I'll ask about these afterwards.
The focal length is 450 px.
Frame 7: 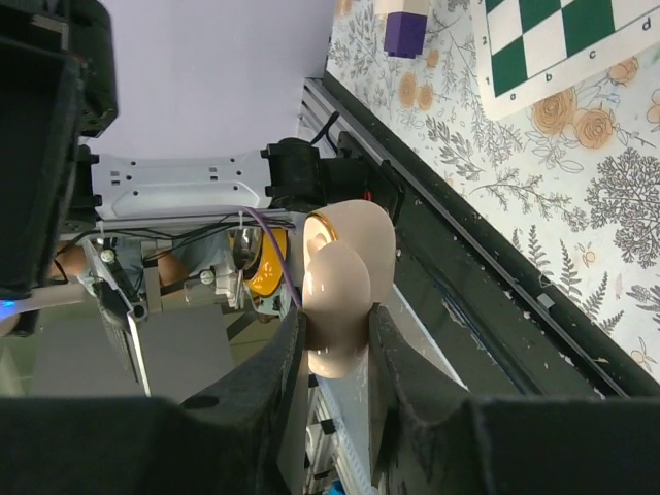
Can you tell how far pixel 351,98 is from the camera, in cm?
66 cm.
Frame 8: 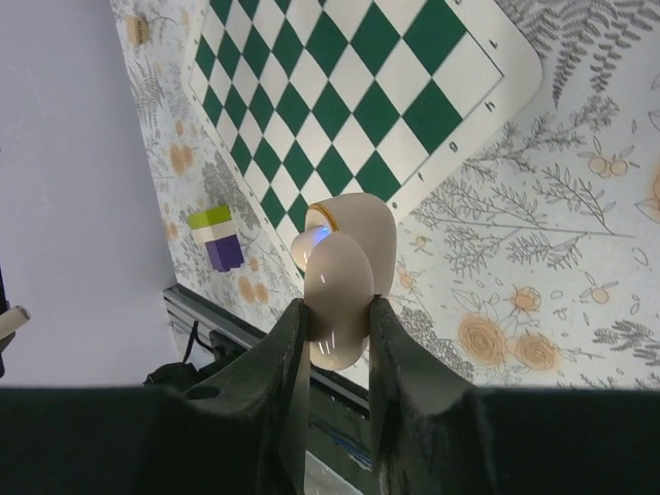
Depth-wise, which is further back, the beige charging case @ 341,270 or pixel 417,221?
Pixel 417,221.
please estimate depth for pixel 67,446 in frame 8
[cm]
3 cm.
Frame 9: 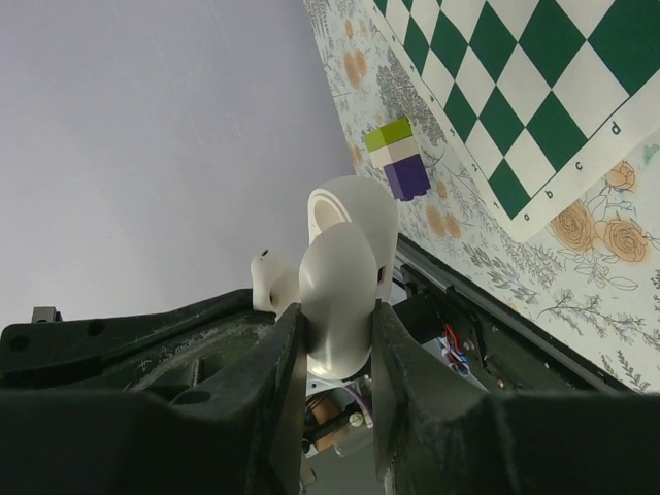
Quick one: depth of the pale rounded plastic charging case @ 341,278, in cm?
12 cm.
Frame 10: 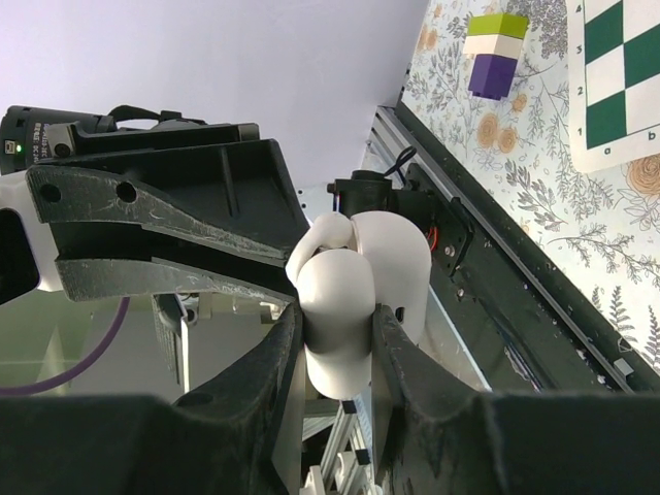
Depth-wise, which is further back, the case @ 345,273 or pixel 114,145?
Pixel 114,145.
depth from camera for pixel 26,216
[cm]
20 cm.
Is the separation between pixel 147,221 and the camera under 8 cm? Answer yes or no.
No.
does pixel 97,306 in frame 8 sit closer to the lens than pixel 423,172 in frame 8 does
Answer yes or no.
No.
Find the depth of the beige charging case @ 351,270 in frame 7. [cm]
13 cm.
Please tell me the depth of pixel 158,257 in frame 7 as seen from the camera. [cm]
93 cm.
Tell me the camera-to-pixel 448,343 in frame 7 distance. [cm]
48 cm.
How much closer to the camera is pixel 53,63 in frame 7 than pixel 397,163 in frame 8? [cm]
20 cm.
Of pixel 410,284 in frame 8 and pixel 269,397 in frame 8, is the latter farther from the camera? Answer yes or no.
No.
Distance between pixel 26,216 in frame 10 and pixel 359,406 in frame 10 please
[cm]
76 cm.
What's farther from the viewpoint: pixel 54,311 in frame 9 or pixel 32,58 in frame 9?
Pixel 32,58 in frame 9.
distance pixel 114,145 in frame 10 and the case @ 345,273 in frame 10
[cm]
13 cm.
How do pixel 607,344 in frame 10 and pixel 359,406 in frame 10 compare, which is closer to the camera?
Pixel 607,344 in frame 10.
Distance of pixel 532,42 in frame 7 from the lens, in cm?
35 cm.
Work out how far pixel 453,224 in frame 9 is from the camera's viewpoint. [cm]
46 cm.
